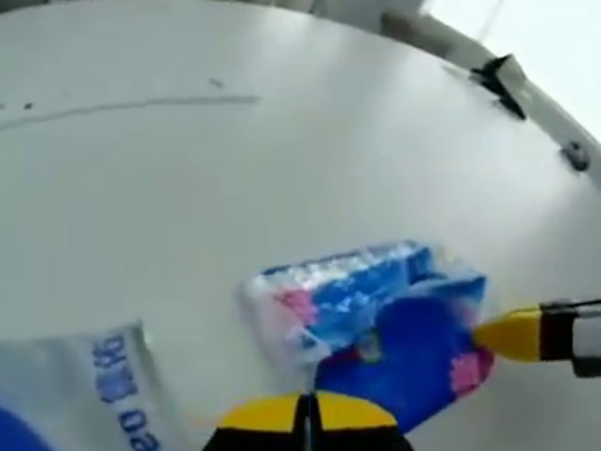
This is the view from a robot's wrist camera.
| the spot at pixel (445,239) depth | 26.8 cm |
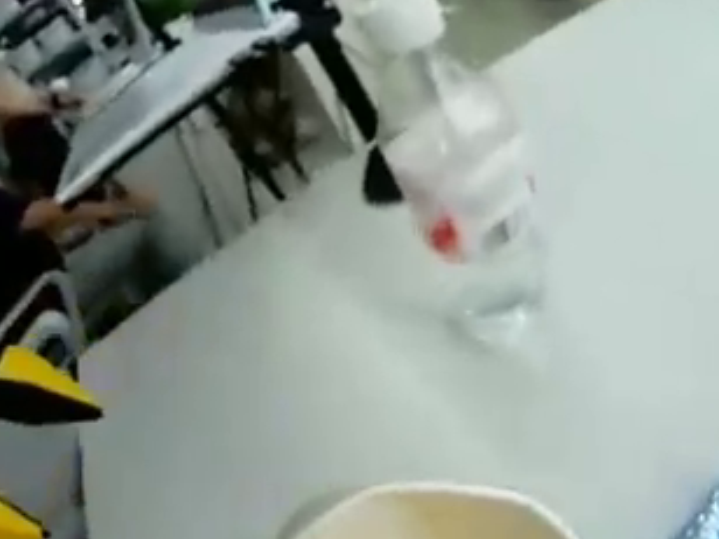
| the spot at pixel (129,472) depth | 28.7 cm |
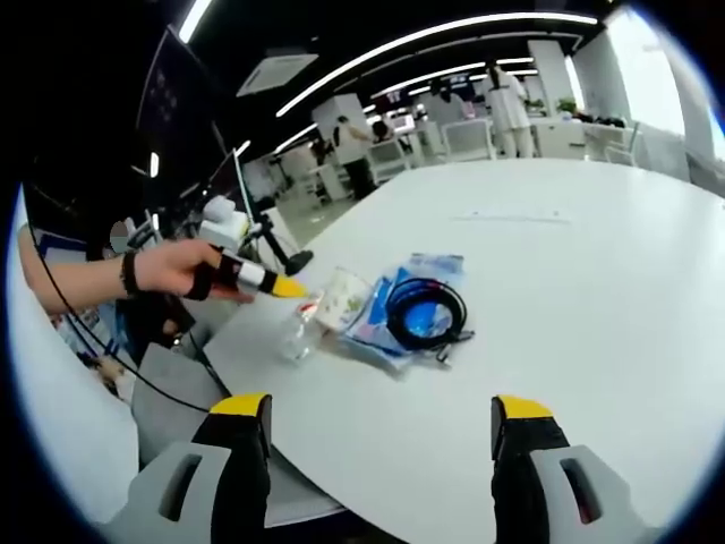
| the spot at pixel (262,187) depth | 456.8 cm |
